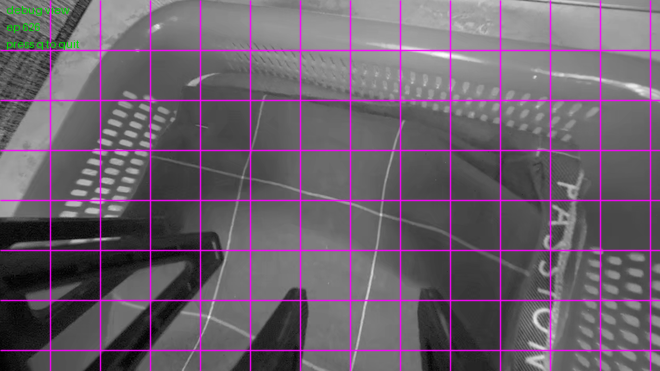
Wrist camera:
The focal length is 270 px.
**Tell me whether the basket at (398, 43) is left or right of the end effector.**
Right.

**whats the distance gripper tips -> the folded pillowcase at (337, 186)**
Approximately 7.6 cm.

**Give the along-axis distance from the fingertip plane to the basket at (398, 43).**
Approximately 8.9 cm.

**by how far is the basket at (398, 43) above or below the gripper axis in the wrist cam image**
7.4 cm up.

